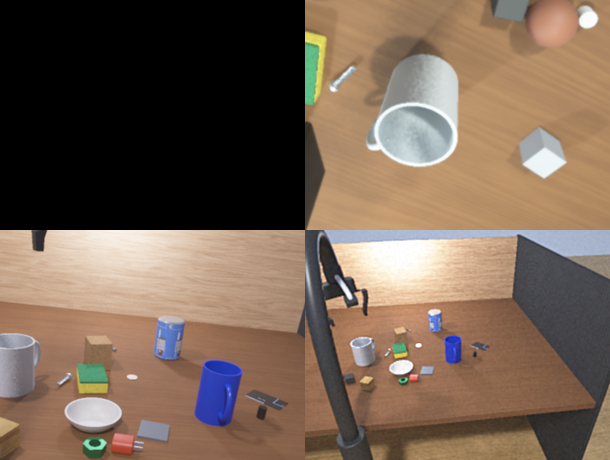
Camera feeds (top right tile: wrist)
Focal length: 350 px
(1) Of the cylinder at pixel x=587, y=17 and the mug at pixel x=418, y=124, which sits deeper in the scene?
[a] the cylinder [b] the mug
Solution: [b]
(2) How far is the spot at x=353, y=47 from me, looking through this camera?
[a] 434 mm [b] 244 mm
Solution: [a]
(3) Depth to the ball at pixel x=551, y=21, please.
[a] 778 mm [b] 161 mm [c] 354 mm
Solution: [c]
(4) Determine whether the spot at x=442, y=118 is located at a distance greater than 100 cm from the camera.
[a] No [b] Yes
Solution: [a]
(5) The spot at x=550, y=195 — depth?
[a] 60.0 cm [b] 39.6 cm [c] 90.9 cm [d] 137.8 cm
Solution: [a]
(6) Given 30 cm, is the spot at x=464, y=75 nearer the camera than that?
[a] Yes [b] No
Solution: [b]
